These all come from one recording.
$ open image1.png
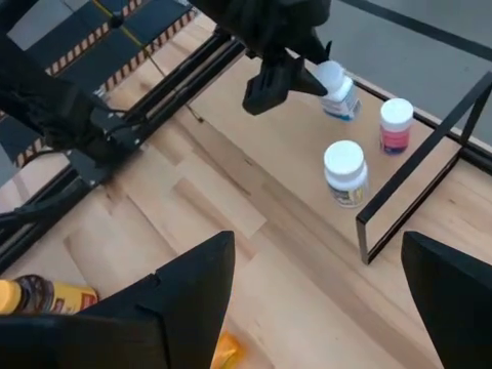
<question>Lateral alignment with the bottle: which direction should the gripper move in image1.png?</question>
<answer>right</answer>
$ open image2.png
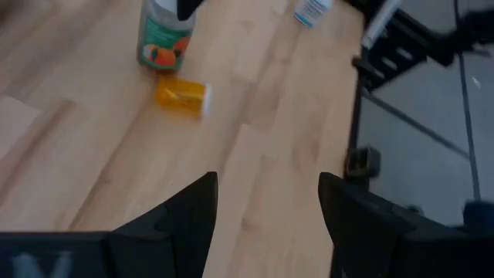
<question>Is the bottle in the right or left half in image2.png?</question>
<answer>left</answer>
